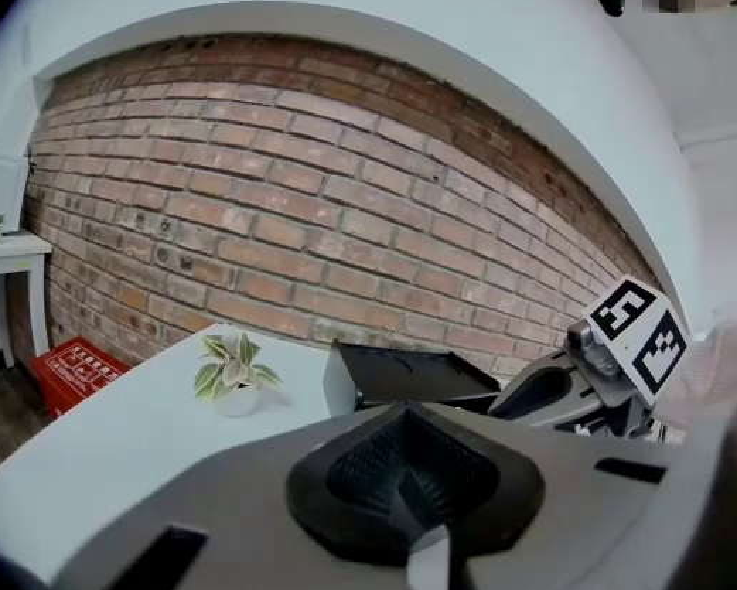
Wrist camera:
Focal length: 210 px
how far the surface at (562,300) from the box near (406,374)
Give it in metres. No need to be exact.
roughly 0.62 metres
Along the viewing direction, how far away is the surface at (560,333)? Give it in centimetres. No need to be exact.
Maybe 53 centimetres.
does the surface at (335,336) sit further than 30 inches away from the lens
No
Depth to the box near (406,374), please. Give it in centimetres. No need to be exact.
Roughly 29 centimetres.
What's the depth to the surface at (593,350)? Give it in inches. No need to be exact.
It's 5 inches away.
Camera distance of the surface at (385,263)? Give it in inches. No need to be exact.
Its depth is about 18 inches.
